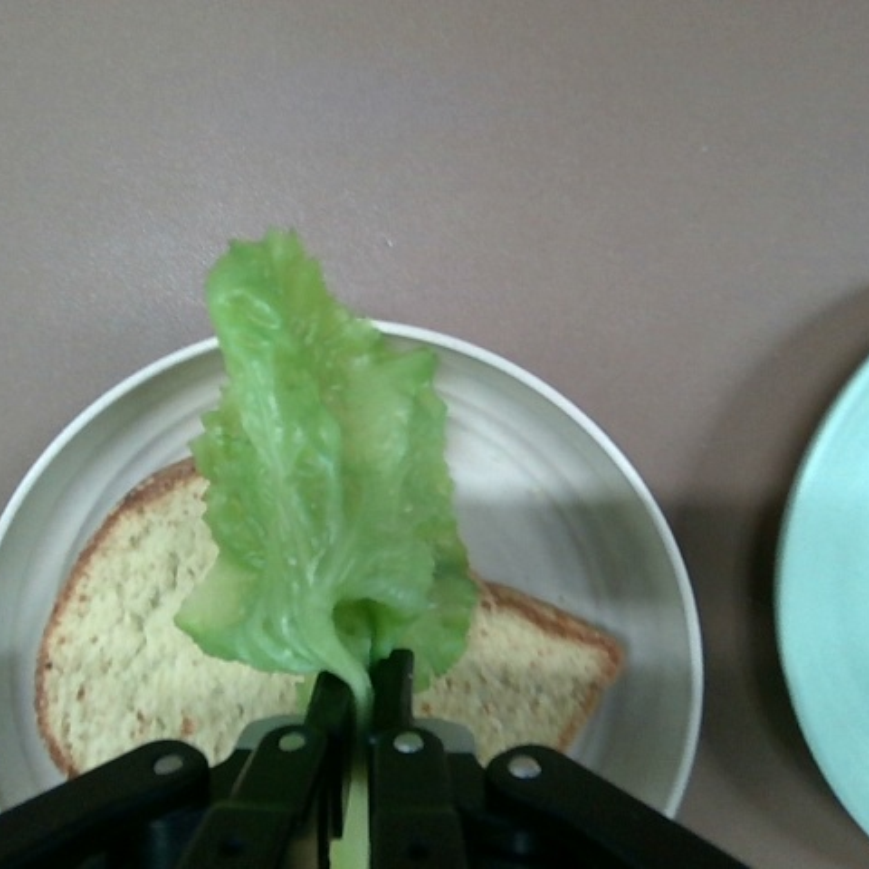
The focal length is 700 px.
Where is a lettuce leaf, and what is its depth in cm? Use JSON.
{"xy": [343, 565], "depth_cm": 13.4}
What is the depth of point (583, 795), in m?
0.10
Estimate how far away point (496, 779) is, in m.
0.11
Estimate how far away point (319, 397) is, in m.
0.14
